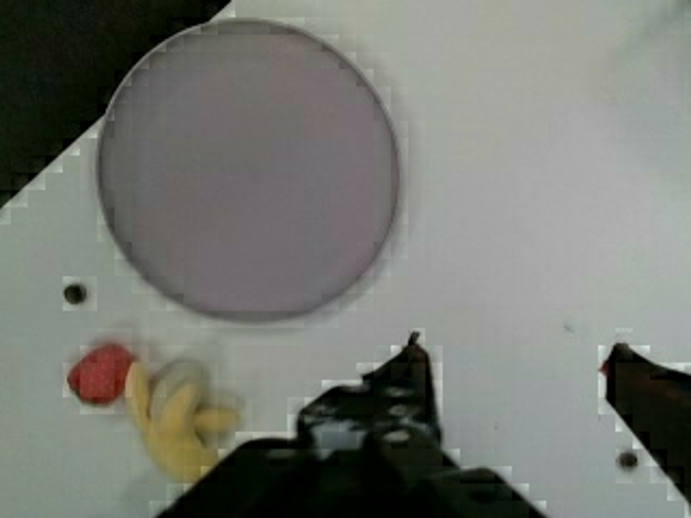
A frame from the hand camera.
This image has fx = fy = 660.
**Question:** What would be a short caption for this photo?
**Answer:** Robot gripper over a white tabletop

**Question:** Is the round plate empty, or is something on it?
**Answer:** The round plate is empty.

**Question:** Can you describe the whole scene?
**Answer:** A robot's black gripper reaches in from the bottom of the view over a white surface. A round, greyish-purple plate lies at the upper left, with a red strawberry-like item and a yellow, banana-like bunch below it. Two small dark round spots are visible on the white surface, and the top left corner is black.

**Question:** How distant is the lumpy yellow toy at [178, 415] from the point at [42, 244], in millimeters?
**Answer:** 181 millimeters

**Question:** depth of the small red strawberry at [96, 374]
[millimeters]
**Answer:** 561 millimeters

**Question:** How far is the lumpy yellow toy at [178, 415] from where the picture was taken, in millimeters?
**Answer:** 546 millimeters

